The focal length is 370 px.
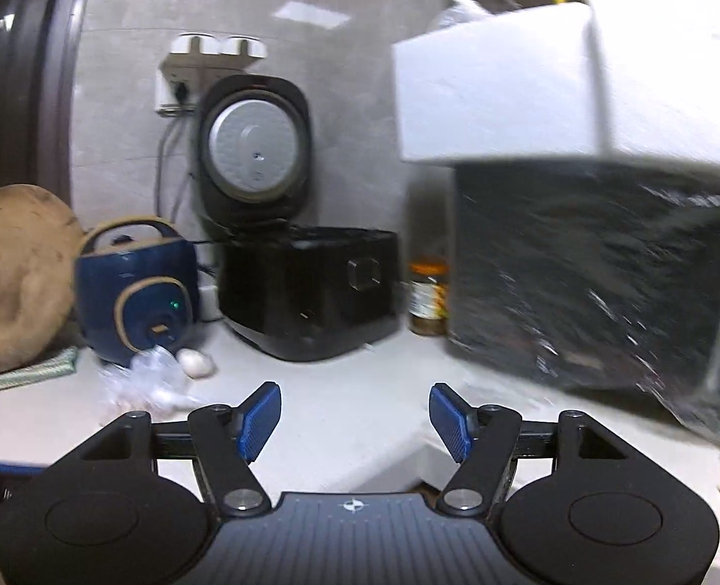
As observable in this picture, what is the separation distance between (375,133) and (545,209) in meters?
0.453

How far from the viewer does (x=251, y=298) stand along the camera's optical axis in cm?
52.4

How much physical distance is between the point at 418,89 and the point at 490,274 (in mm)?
244

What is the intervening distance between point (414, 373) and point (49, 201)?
680 mm

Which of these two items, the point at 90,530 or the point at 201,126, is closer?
the point at 90,530

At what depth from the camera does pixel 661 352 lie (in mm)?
273

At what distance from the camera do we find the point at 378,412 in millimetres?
395

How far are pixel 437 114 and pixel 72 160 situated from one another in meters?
0.646

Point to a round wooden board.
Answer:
(4,279)

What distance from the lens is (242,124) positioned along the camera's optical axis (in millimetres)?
646

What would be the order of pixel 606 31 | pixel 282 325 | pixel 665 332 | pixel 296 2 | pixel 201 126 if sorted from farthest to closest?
pixel 296 2, pixel 201 126, pixel 282 325, pixel 665 332, pixel 606 31

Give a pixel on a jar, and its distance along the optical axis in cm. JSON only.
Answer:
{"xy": [427, 299], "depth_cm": 58.4}

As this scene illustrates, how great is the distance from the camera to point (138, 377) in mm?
390

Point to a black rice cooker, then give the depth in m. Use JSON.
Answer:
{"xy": [309, 289], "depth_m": 0.483}

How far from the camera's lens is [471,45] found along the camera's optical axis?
34.1 centimetres

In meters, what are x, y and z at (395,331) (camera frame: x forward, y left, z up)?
(0.630, -0.061, -0.065)

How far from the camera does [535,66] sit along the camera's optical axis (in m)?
0.296

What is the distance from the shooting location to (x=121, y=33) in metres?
0.505

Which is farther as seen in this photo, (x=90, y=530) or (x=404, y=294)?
(x=404, y=294)

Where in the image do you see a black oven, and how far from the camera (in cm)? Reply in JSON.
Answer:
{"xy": [598, 284], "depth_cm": 32.2}

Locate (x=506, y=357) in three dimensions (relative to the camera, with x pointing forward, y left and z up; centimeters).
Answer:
(43.5, -18.2, -7.9)

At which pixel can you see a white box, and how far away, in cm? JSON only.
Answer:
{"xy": [573, 79], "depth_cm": 27.1}
